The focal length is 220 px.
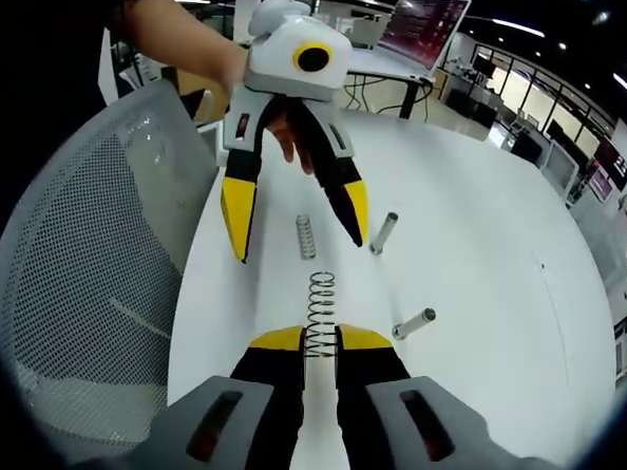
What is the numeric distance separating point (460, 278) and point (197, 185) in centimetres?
36.7

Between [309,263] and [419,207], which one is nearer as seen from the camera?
[309,263]

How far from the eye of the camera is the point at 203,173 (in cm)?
28.6

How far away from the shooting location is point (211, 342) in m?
0.170

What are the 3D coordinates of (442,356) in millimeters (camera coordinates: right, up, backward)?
(131, -124, -176)

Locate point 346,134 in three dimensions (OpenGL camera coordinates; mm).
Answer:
(28, 83, -171)

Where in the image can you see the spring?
(322, 309)

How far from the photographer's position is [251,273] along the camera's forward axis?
219mm

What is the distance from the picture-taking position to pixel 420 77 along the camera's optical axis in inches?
13.29

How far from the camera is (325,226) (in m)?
0.265

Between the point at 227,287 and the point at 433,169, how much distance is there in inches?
15.86

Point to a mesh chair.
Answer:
(92, 255)

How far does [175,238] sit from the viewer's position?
23.0 cm

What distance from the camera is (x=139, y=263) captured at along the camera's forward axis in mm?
176

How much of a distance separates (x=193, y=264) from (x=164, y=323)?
0.075m

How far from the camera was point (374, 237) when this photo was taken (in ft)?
0.862

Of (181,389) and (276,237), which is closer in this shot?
(181,389)

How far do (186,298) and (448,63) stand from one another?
565.4cm

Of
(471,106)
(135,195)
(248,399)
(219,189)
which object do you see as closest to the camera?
(248,399)
